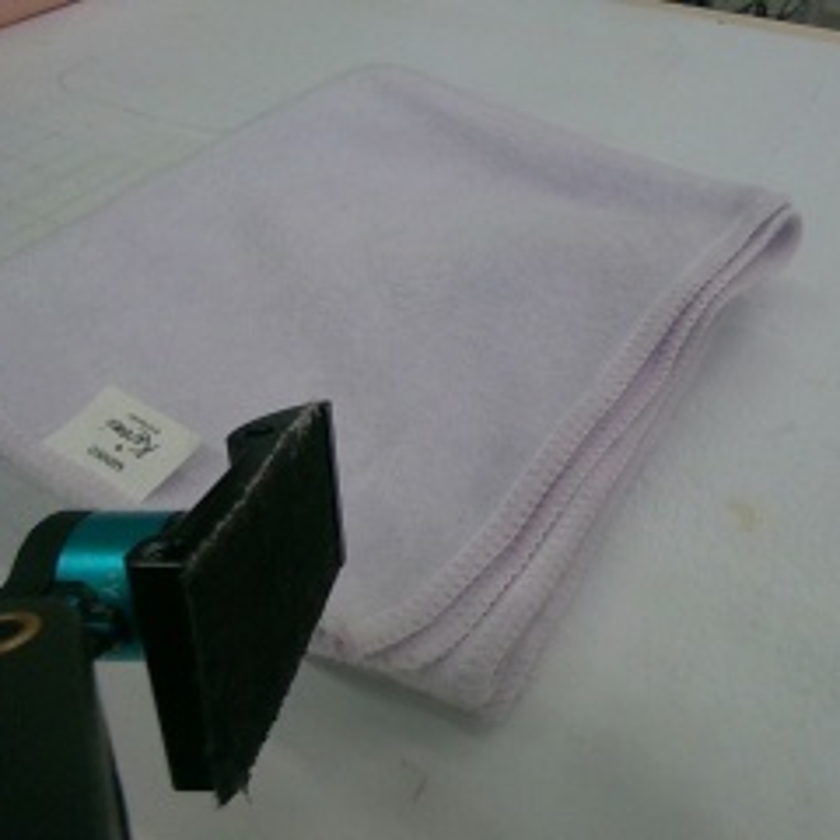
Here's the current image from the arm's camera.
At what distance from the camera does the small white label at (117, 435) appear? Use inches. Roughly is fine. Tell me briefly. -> Looking through the camera, the small white label at (117, 435) is about 6 in away.
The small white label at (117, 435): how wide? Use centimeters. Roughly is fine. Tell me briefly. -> Width-wise, the small white label at (117, 435) comes in at 2 cm.
